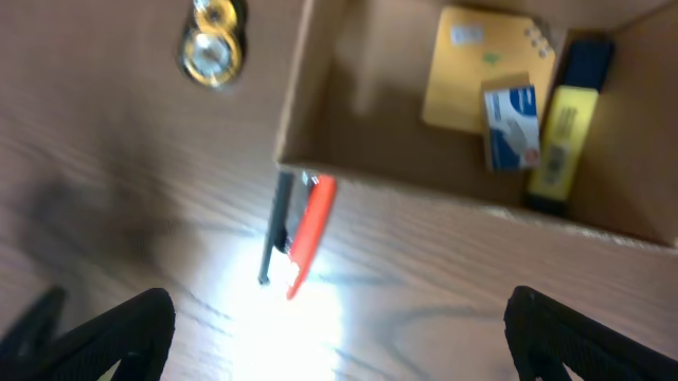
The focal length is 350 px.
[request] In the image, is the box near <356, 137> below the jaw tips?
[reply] no
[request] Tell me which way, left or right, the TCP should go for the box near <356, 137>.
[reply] right
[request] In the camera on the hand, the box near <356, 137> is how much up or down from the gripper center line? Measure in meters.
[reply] up: 0.001 metres
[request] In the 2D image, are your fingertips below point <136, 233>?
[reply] yes
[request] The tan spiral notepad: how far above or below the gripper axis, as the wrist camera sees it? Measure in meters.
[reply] up: 0.063 metres
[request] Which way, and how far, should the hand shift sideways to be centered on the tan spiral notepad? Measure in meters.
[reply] right: 0.106 metres
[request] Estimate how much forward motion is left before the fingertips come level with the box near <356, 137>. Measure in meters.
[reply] 0.174 metres
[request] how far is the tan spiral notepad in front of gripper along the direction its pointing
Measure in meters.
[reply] 0.180 metres
